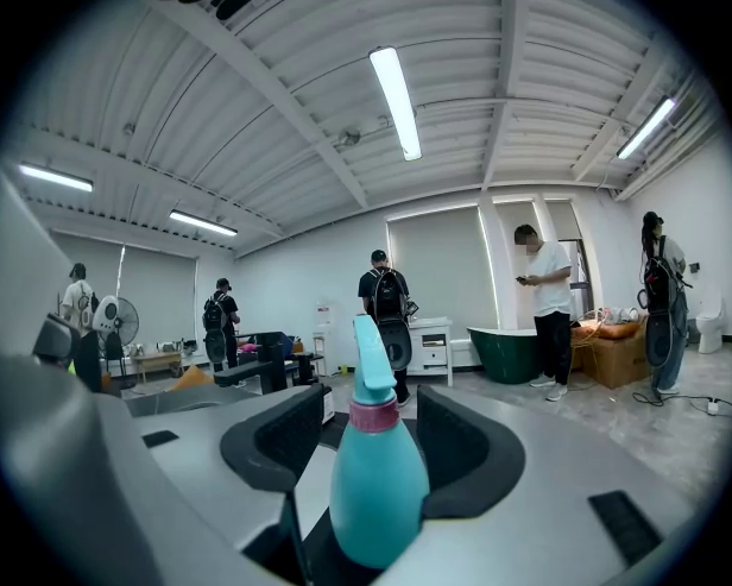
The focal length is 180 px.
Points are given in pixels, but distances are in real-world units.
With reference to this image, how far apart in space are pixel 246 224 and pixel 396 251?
2.721 metres

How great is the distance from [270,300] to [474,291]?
4029 millimetres

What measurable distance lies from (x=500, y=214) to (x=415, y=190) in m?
1.456

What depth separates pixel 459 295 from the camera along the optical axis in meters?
2.592

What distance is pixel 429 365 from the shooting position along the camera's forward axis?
212.0 cm

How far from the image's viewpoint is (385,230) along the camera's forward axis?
9.817 ft

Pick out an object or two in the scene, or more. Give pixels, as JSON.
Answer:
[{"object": "teal spray bottle", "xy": [376, 485]}]

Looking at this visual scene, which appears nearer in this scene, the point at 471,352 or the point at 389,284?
the point at 389,284

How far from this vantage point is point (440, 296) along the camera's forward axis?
269.3cm

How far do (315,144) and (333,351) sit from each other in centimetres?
296.8

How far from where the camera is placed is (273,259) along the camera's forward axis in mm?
3842

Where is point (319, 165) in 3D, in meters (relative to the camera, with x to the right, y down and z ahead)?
(-0.620, -1.699, 2.073)

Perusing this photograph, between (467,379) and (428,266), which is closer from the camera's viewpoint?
(467,379)

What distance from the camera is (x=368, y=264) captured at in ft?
9.961

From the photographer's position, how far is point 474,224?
101.29 inches

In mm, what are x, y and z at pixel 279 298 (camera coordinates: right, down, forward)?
(-1866, 124, 3661)

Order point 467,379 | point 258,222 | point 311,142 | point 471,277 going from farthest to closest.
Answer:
point 258,222 → point 471,277 → point 467,379 → point 311,142

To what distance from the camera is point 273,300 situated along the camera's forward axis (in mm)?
3730
